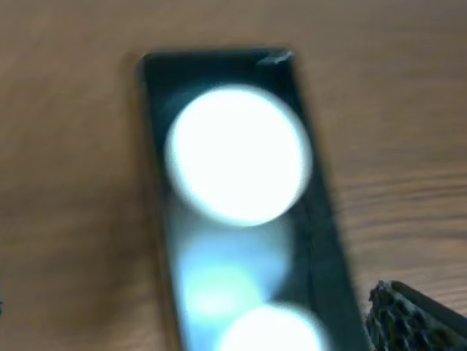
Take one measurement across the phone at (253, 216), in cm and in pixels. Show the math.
Actual size ≈ 6.9 cm
Edges: (159, 233), (330, 203)
Apparent size = √((330 − 159)² + (233 − 203)²) = 174 px
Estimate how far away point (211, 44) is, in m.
0.183
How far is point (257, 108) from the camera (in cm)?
16.6
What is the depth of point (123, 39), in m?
0.174
